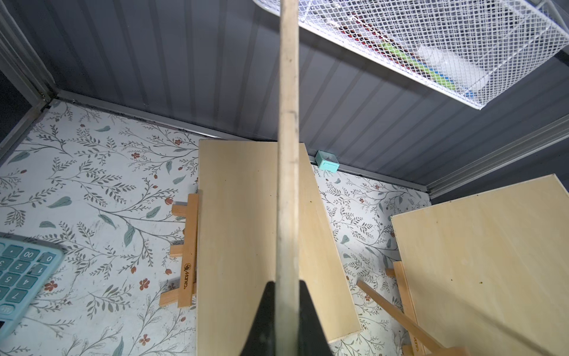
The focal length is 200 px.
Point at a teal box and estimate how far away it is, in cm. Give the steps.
Location: (327, 161)
Endpoints: (315, 158), (339, 165)
Size in the image = sqrt((339 - 315)^2 + (165 - 158)^2) = 25 px
Actual size: about 7.3 cm
Distance from the camera = focal length * actual size / size in the image = 200 * 7.3 / 25 = 58.4 cm
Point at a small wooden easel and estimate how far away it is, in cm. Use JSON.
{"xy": [180, 294], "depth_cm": 33.2}
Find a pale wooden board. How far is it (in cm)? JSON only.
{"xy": [492, 238], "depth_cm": 39.3}
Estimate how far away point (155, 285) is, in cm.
35.8
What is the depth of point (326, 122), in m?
0.524
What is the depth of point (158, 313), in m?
0.343
